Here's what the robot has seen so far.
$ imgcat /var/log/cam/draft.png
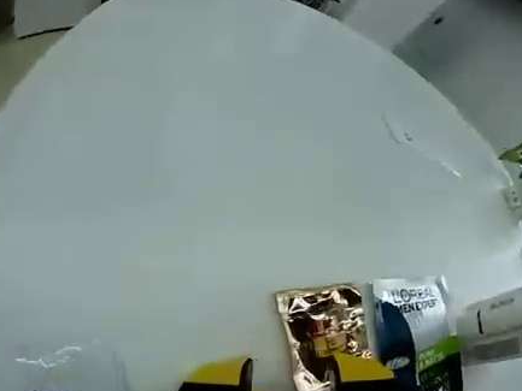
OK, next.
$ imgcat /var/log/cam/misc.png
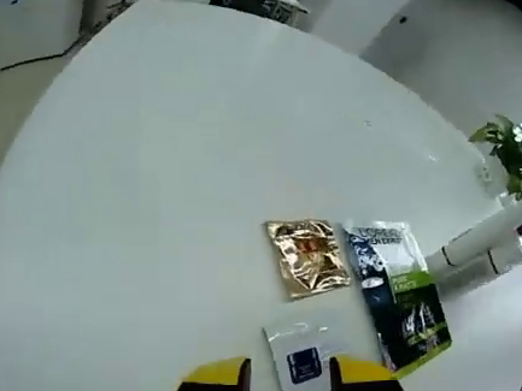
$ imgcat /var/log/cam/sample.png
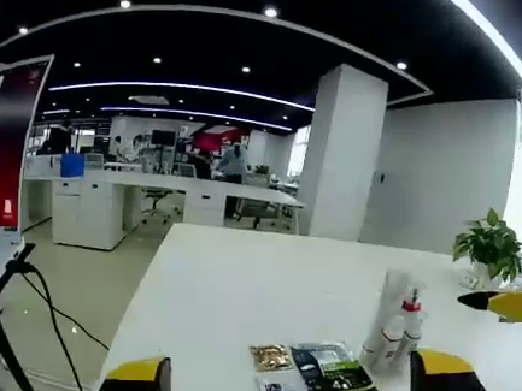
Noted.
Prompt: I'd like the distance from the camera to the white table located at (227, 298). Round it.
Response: around 54cm

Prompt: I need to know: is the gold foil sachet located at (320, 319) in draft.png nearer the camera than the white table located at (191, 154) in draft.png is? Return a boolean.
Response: true

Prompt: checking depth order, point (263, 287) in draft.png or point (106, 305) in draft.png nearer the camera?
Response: point (106, 305) in draft.png

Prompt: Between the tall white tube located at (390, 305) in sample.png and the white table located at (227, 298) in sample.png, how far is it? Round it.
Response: around 35cm

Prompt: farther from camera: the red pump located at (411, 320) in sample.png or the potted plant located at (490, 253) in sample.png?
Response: the potted plant

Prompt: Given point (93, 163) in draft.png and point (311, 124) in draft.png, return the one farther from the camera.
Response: point (311, 124) in draft.png

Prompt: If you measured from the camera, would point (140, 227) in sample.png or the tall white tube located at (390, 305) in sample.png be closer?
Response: the tall white tube located at (390, 305) in sample.png

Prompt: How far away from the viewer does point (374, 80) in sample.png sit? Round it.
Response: around 274cm

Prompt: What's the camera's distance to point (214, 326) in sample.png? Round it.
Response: around 43cm

